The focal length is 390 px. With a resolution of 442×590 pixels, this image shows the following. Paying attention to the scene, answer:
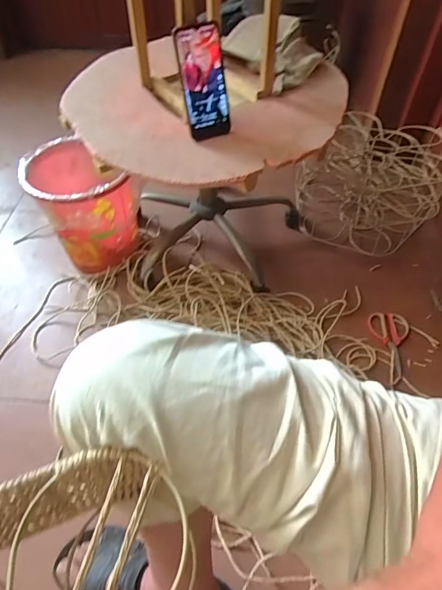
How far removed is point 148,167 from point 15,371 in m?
0.536

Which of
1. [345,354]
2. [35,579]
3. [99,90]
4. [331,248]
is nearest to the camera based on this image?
[35,579]

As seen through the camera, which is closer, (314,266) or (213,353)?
(213,353)

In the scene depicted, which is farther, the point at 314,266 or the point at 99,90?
the point at 314,266

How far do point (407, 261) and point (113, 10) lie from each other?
1.806m

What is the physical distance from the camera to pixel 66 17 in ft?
5.943

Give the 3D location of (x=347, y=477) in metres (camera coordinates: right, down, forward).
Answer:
(0.089, 0.128, 0.274)

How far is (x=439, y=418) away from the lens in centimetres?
32.4

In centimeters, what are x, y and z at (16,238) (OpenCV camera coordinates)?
(-56.9, -15.7, 108.2)

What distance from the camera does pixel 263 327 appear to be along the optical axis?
87.3 cm

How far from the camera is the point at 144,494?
0.267 metres

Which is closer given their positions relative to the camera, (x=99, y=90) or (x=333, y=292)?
(x=99, y=90)

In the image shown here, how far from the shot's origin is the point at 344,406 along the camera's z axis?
11.79 inches

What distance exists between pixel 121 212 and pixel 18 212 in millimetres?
453

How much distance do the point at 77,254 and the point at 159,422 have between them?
2.576 ft

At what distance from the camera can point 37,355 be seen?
2.762 feet

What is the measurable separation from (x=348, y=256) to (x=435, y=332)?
287 mm

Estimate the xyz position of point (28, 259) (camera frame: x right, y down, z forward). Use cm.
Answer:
(-50.3, -9.4, 101.8)

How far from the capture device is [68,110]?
0.732 metres

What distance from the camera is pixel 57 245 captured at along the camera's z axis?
41.88 inches

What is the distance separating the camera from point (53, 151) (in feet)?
2.982

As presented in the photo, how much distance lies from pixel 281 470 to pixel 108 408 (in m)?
0.130

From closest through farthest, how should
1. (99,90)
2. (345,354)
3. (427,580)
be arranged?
(427,580), (99,90), (345,354)
